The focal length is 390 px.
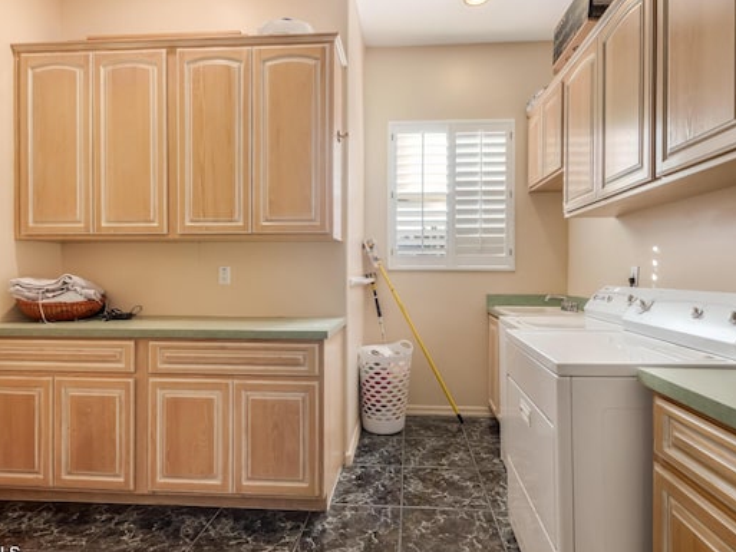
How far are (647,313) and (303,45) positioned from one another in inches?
81.4

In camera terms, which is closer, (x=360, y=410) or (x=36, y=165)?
(x=36, y=165)

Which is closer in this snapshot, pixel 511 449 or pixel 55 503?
pixel 511 449

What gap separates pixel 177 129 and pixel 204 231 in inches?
22.0

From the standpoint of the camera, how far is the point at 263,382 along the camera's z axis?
189 cm

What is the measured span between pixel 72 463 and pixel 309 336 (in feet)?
4.32

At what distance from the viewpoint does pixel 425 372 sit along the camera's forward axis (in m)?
3.17

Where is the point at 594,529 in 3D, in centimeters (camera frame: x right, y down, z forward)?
(65, 73, 112)

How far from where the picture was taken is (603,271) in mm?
2471

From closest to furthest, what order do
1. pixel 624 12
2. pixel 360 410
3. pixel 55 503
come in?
pixel 624 12 → pixel 55 503 → pixel 360 410

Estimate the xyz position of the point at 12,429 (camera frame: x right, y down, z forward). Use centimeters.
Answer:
(-173, 75, 197)

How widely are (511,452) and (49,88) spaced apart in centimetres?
297

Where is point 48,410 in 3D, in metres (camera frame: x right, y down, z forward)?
(-1.55, 0.65, 1.96)

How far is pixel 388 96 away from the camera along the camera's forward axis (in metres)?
3.17

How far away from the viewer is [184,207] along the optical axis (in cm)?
214

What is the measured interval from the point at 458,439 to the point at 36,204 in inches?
115

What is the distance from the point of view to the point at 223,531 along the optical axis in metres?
1.80

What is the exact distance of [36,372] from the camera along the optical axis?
196 cm

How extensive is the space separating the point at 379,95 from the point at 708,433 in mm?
3014

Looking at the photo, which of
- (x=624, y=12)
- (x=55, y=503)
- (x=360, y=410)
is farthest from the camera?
(x=360, y=410)

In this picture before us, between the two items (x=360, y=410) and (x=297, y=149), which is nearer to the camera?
(x=297, y=149)

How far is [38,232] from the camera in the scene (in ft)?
7.19

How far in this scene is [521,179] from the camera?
10.2ft
